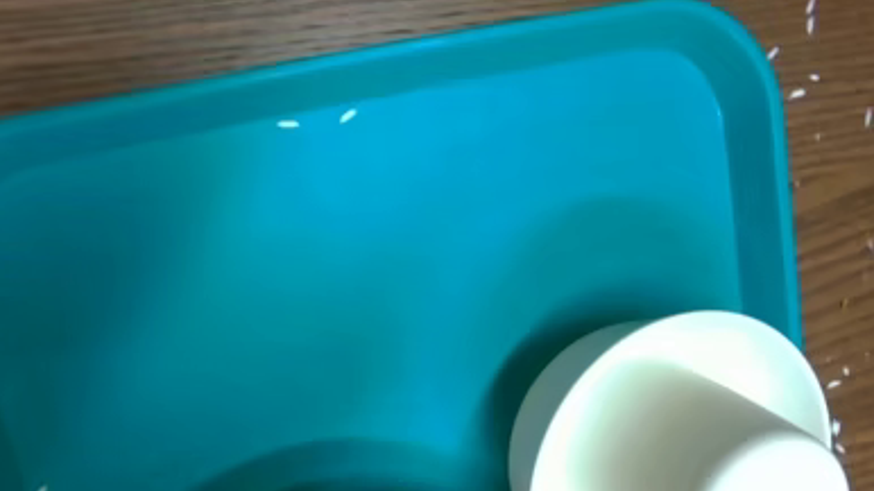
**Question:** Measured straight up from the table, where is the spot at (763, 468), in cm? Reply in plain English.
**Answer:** Its height is 8.9 cm.

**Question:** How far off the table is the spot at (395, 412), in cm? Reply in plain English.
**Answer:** It's 0.0 cm up.

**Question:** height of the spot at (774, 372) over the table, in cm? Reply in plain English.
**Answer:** Its height is 5.0 cm.

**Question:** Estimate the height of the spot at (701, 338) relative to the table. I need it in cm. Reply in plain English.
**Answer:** Its height is 5.0 cm.

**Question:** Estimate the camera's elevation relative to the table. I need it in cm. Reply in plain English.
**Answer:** It's 25.5 cm up.

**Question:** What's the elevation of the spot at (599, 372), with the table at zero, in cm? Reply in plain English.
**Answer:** It's 5.1 cm up.

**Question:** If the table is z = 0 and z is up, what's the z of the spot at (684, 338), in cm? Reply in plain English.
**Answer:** Its height is 4.9 cm.

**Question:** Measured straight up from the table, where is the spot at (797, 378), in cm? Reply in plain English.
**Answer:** It's 5.1 cm up.

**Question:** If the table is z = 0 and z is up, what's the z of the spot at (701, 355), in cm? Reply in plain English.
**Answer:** It's 4.9 cm up.

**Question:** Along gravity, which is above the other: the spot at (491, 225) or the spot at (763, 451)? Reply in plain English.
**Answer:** The spot at (763, 451) is higher.

